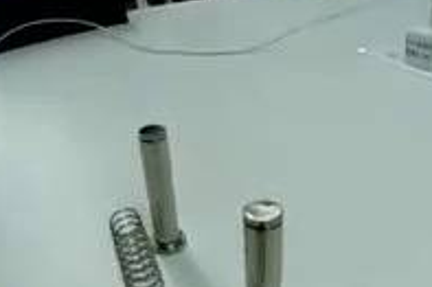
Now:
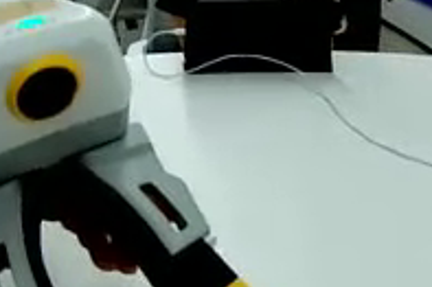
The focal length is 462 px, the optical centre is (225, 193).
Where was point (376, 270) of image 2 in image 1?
hidden
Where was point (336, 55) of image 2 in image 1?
[134, 11]
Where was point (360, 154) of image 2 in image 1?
[145, 62]
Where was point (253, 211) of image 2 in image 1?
[23, 122]
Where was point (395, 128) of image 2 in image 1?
[188, 40]
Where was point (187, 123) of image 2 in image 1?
out of view
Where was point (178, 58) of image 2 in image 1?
out of view
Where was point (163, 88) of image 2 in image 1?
out of view
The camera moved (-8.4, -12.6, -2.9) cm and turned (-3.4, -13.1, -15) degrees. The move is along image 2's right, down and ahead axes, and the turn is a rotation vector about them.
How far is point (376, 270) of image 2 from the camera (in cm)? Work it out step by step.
Same point in image 1: hidden, so can't triangulate
Estimated depth ≈ 34.7 cm
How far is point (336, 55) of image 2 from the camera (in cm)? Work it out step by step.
Same point in image 1: (134, 11)
Lens distortion: too large to triangulate
Estimated depth ≈ 75.9 cm
